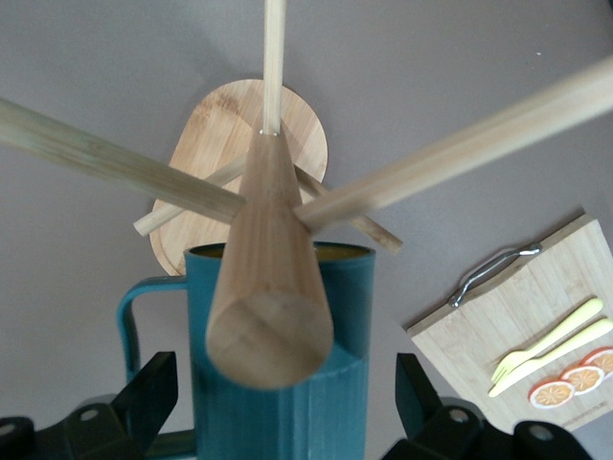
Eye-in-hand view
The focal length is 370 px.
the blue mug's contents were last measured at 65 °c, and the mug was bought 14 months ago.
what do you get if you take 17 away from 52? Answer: 35
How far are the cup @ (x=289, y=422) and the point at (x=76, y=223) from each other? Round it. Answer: 0.33 m
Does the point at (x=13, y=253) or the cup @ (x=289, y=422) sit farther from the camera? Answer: The point at (x=13, y=253)
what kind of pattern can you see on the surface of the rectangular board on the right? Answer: light wood grain
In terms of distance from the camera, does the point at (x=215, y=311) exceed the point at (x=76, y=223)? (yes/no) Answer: No
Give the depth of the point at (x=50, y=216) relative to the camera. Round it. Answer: 0.35 m
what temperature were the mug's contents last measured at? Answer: 65 °c
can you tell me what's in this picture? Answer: a wooden stand with pegs is seen from above in front of a blue mug, with a wooden board holding a yellow fork, a yellow knife and orange slices off to the right, all on a grey surface.
